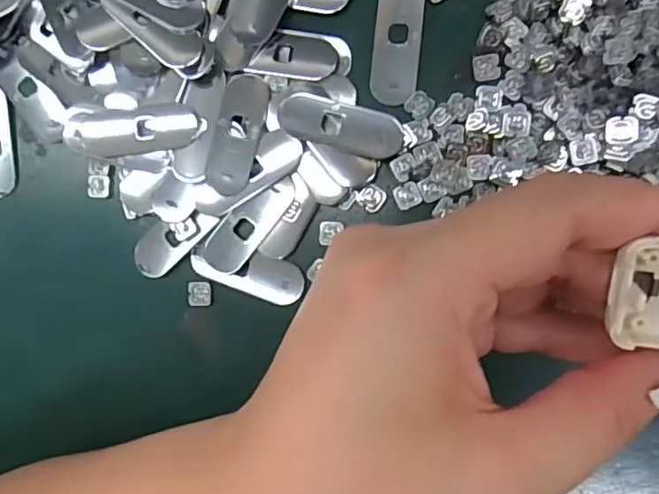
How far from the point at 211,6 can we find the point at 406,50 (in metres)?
0.085

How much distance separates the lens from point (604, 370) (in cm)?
12.5

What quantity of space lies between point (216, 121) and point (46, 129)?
0.083m

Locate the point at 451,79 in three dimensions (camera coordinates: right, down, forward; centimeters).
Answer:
(4.9, -6.7, 22.5)

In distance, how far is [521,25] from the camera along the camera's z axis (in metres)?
0.219

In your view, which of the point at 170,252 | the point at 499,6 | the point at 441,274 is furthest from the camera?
the point at 170,252

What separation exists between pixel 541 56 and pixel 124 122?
0.170 m

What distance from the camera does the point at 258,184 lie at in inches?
9.12

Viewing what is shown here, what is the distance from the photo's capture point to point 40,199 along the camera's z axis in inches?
10.03

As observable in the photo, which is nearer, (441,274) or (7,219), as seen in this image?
(441,274)

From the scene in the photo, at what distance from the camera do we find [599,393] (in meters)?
0.122

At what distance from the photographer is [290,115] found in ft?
0.748

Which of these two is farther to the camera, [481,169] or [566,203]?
[481,169]

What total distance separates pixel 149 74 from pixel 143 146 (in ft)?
0.098

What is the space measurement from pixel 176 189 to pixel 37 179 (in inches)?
2.77

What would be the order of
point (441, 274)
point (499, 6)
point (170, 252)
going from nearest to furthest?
1. point (441, 274)
2. point (499, 6)
3. point (170, 252)

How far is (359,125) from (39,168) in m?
0.147

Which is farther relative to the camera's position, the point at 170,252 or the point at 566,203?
the point at 170,252

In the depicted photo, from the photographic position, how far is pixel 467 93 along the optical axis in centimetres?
22.4

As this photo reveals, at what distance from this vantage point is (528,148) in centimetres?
21.7

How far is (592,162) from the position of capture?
21.3 cm

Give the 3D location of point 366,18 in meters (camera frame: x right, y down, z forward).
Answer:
(0.015, -0.094, 0.230)

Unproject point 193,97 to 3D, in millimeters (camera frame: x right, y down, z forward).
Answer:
(-57, -63, 235)
